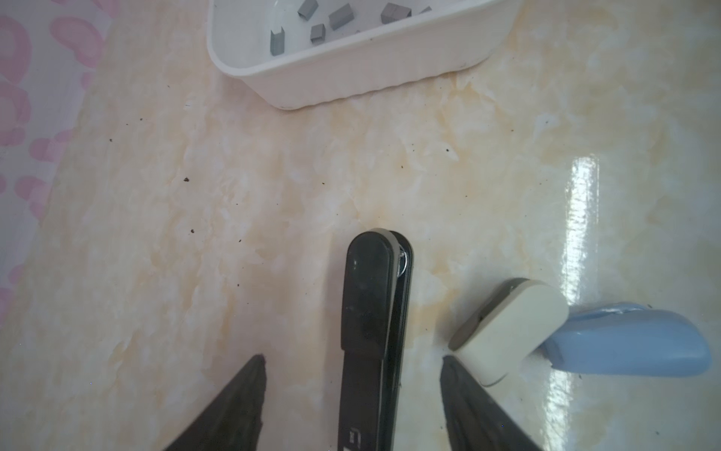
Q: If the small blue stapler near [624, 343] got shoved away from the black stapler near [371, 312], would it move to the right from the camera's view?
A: yes
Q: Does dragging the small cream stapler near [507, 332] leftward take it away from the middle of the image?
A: no
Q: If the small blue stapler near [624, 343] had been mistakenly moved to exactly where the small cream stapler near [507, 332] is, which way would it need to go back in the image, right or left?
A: right
